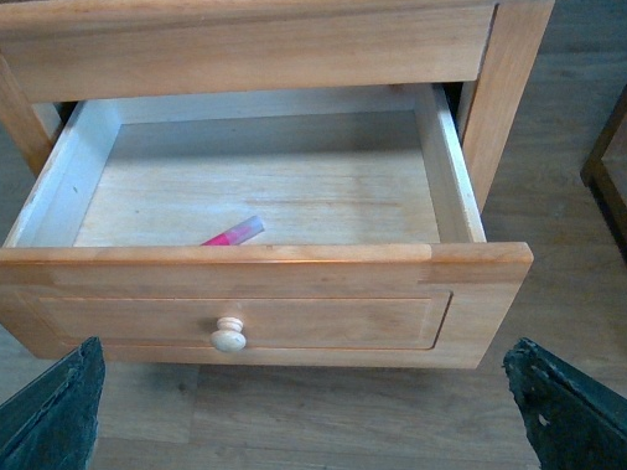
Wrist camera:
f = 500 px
Query: Can you tell me the distance from the gripper's fingers to the top drawer @ (330, 319) (cm)?
Result: 24.4 cm.
Query: The round knob @ (227, 335): left or right of the hand?
Result: Left.
Query: What's the approach distance from the fingertips to the pink marker @ (234, 235) (cm)?
Result: 31.9 cm.
Query: Is the gripper currently to the right of the pink marker @ (234, 235), so that it must move left? Yes or no?
Result: Yes.
Query: find the forward offset of the round knob @ (227, 335) from the fingertips along the gripper's axis
(Unit: cm)
Result: 18.3 cm.
